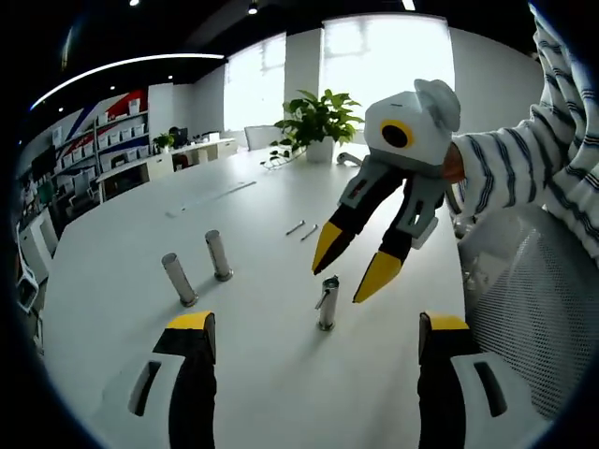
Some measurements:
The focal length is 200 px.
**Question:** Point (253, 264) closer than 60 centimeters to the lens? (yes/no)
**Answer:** yes

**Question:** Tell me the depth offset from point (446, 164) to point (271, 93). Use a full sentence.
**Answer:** The depth gap between point (446, 164) and the farther point (271, 93) is 258.1 centimeters.

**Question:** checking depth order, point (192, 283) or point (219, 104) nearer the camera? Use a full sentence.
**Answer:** Checking point (192, 283) against point (219, 104), the one with less depth is point (192, 283).

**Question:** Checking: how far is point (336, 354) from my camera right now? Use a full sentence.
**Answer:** In this image, the depth of point (336, 354) is roughly 15.5 centimeters.

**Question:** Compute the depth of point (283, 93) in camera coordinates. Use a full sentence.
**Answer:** Looking through the camera, point (283, 93) is about 265.2 centimeters away.

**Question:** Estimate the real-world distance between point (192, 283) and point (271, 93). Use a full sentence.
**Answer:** The distance of point (192, 283) from point (271, 93) is about 352.4 centimeters.

